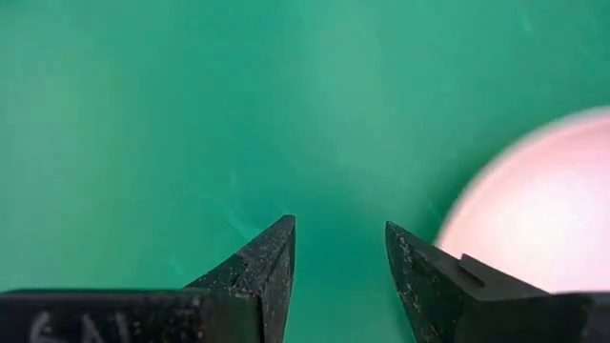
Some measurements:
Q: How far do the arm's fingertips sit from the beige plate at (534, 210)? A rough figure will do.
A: Distance from the claw tips to the beige plate at (534, 210) is estimated at 11 cm.
